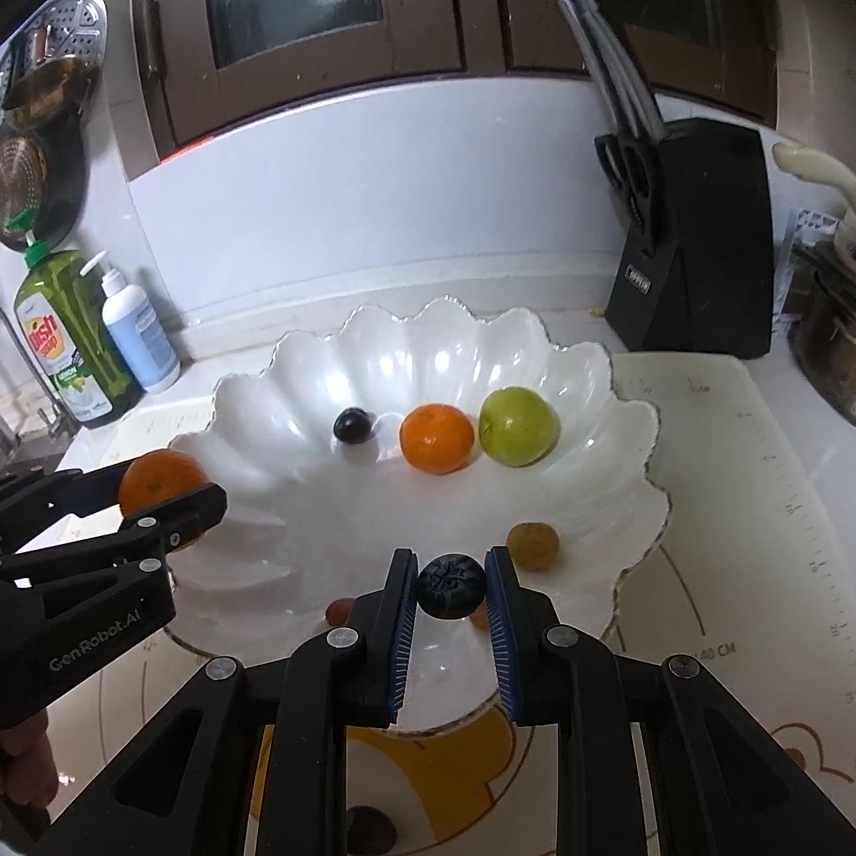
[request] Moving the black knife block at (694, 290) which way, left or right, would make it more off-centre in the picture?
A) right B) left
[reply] A) right
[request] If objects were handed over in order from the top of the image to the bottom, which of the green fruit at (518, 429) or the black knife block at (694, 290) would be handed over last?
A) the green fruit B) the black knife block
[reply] A) the green fruit
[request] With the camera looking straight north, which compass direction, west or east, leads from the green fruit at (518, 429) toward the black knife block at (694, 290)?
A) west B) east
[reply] B) east
